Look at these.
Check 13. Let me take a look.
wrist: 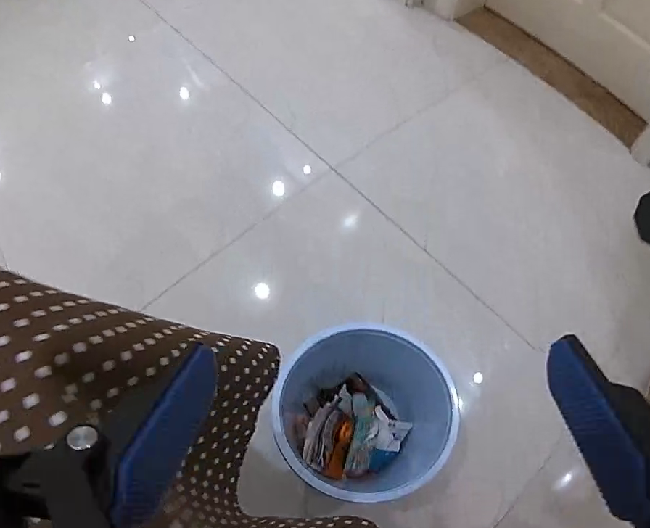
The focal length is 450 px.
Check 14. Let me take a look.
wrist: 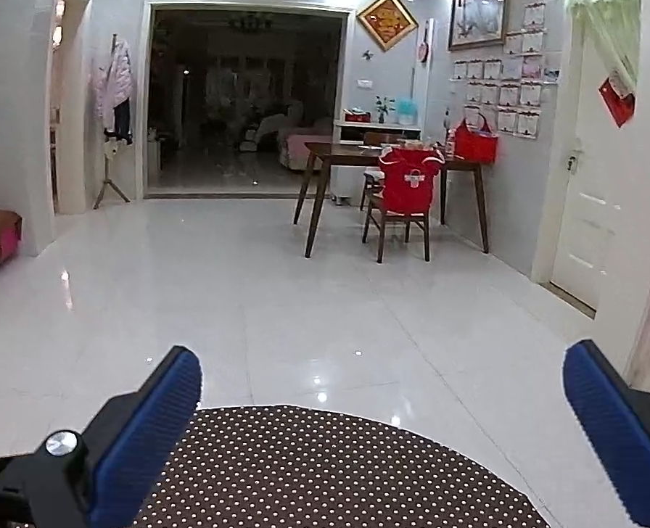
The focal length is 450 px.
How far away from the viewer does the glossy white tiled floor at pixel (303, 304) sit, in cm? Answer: 253.0 centimetres
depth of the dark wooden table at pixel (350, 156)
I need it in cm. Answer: 313.4 centimetres
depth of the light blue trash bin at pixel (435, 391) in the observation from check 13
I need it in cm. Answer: 63.4 centimetres
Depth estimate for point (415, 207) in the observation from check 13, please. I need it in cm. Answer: 104.3 centimetres
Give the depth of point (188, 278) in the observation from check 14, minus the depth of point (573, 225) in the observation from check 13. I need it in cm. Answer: 171.7 centimetres
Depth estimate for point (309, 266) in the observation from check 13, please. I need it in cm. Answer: 95.9 centimetres
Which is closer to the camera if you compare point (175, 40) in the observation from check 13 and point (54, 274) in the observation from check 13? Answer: Point (54, 274) in the observation from check 13
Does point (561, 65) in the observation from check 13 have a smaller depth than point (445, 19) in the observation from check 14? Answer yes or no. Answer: Yes
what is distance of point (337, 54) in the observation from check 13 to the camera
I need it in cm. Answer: 129.3 centimetres
